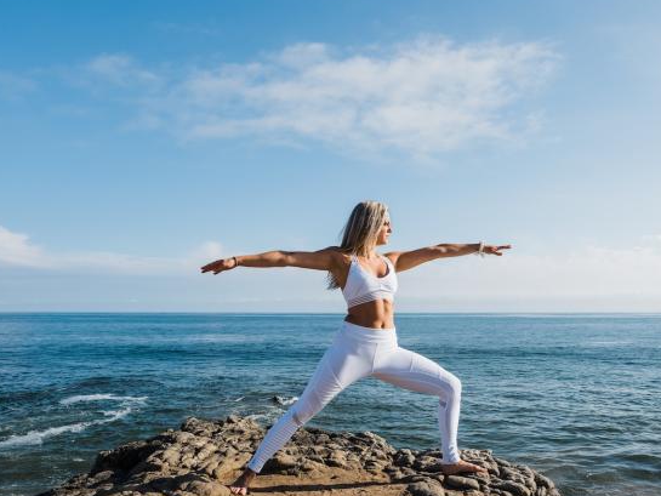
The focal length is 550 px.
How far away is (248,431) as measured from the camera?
8571mm

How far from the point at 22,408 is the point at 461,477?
20.3 m

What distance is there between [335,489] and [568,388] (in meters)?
20.7

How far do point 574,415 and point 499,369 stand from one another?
15245 mm

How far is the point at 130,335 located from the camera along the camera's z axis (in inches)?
3168

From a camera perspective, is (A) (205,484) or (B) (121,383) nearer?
(A) (205,484)

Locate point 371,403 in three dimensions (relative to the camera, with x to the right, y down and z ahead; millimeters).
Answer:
(1559, 5665, 19519)

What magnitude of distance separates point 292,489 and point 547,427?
1179cm

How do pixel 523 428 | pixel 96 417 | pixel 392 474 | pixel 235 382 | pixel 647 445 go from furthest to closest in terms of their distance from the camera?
pixel 235 382 → pixel 96 417 → pixel 523 428 → pixel 647 445 → pixel 392 474

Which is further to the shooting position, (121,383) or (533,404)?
(121,383)

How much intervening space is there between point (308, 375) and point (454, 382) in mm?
26030

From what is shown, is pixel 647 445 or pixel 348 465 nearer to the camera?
pixel 348 465

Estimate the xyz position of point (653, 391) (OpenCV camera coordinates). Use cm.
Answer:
(1423, 636, 2229)

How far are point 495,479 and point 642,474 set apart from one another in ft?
22.5

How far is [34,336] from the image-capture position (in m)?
75.1

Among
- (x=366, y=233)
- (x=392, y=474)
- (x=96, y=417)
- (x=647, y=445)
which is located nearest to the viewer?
(x=366, y=233)

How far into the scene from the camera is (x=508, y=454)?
40.2ft

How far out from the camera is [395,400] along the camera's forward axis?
1996 cm

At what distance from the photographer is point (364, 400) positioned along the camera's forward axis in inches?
788

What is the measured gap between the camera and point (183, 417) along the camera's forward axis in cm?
1879

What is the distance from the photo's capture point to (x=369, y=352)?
493 cm

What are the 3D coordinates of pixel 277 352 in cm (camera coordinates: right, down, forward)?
(-429, 906, 4730)

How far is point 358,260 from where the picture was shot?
5.04 metres
